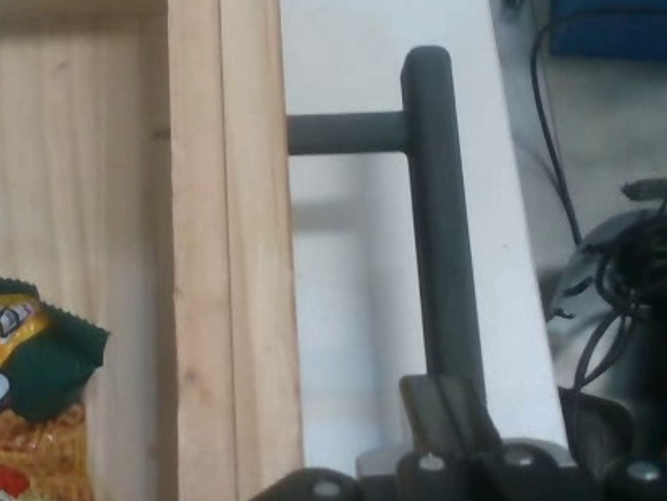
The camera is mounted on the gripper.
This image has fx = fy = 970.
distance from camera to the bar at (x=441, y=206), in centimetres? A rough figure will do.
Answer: 30 cm
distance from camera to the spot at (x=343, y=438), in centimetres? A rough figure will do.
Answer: 33 cm
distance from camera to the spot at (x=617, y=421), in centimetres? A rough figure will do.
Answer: 73 cm
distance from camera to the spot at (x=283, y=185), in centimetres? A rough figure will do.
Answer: 25 cm
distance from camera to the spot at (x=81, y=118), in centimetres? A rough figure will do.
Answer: 35 cm
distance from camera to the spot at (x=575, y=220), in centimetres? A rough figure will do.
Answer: 91 cm
